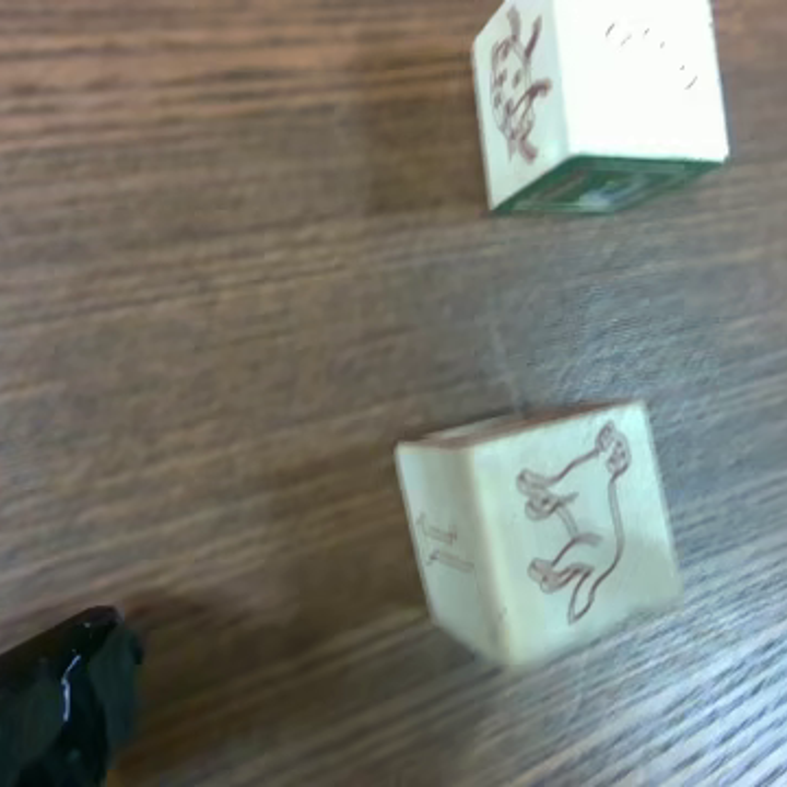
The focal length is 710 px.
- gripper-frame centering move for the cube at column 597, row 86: 2 cm to the right; 7 cm up
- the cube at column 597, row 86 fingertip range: 8 cm
